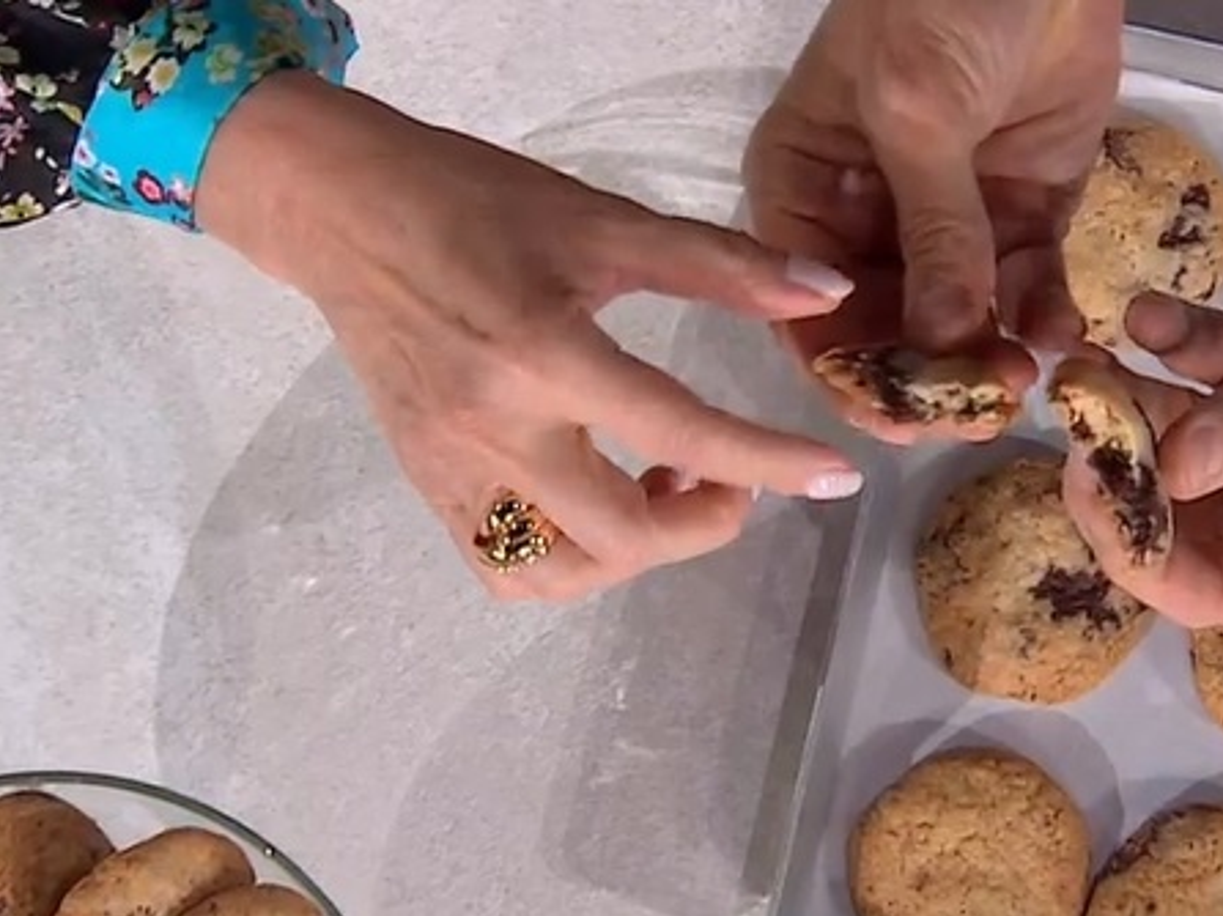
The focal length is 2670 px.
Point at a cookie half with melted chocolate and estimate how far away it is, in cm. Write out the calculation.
Location: (1114, 459)
Edge pixels: (1076, 357), (1155, 566)
Apparent size = sqrt((1155 - 1076)**2 + (566 - 357)**2) = 223 px
Physical size ~ 5.8 cm
Depth = focal length * physical size / apparent size = 2670 * 5.8 / 223 = 69.4 cm
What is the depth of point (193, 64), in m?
0.668
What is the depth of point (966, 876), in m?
0.860
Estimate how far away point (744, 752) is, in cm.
89.4
